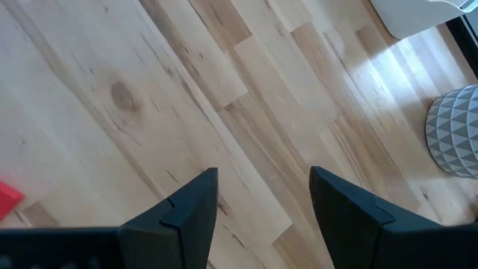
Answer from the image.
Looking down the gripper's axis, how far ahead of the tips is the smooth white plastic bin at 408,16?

25.4 centimeters

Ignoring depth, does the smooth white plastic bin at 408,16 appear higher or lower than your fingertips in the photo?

Higher

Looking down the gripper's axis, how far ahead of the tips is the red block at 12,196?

5.5 centimeters

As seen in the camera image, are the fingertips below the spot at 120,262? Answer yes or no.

No

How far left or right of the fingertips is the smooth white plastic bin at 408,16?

Right 20.5 centimeters

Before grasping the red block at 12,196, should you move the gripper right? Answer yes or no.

No

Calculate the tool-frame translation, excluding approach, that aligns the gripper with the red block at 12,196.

Left 18.3 centimeters and down 5.0 centimeters

